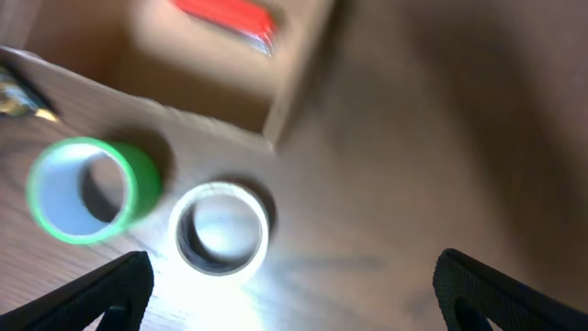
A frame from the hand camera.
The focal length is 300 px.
Please work out how wide the white tape roll at (211, 270) is. No need to be exact.
Answer:
10 cm
